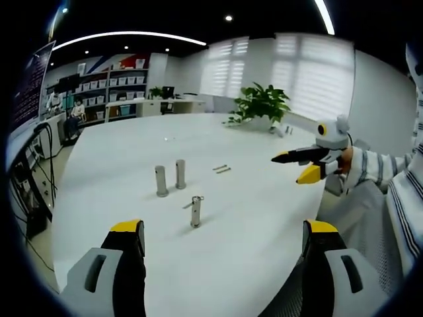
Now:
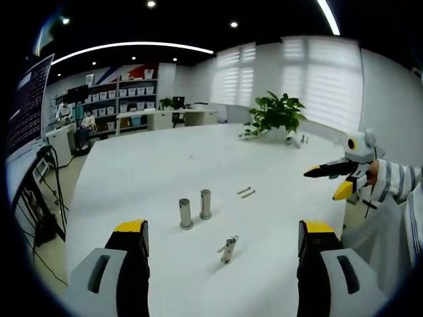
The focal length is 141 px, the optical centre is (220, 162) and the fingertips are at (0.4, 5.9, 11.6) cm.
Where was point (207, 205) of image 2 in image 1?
[181, 174]
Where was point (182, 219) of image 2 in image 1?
[158, 188]
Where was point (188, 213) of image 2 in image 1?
[162, 179]
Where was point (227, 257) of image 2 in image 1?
[195, 220]
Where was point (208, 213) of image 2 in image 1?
[183, 183]
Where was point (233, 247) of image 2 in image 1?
[199, 207]
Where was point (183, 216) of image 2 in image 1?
[158, 183]
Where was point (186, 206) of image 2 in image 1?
[161, 172]
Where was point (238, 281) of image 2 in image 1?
[205, 245]
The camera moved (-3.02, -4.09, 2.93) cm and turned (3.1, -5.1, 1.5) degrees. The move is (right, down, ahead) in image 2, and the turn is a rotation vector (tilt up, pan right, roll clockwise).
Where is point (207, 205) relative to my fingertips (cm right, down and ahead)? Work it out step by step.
Match in image 1: (181, 174)
Lens distortion: small
Corrected for the turn = (181, 174) rotated by (-3.1, 5.1, -1.5) degrees = (194, 182)
Shift in y = 182 - 205 = -23 px
Pixels from centre = 182 - 162 = 20 px
Depth = (focal length × move down - pixels from centre × move ahead) / shift = (141 × (-4.09) - 20 × 2.93) / (-23) = (-576.69 - 58.6) / (-23) = -635.29 / (-23) = 27.6 cm
Right of the camera ≈ -2.8 cm
Down from the camera ≈ 8.9 cm
From the fingertips = (right, down, depth) - fingertips = (-2.8, 8.9, 27.6) - (0.4, 5.9, 11.6) = (-3.2, 3.0, 16.0) cm
Between the fingers? no
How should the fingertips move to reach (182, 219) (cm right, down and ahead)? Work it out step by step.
Match in image 1: (158, 188)
Lens distortion: too large to triangulate
Depth by eye ≈ 23.9 cm
Right of the camera ≈ -7.2 cm
Down from the camera ≈ 10.7 cm
From the fingertips = (right, down, depth) - fingertips = (-7.2, 10.7, 23.9) - (0.4, 5.9, 11.6) = (-7.6, 4.8, 12.3) cm
Between the fingers? no
